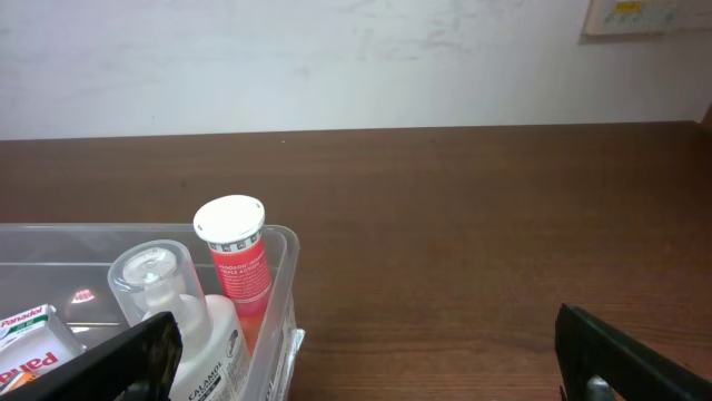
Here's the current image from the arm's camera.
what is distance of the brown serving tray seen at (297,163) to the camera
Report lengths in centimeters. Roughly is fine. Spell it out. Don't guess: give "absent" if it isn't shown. absent
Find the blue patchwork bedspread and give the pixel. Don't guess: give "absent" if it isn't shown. absent
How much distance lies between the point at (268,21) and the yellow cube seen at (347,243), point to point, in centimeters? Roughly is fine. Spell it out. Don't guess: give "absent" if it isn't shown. absent
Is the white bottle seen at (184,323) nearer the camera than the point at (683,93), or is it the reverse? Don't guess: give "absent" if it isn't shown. the white bottle seen at (184,323)
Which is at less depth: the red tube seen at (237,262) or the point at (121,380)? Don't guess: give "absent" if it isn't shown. the point at (121,380)
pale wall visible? yes
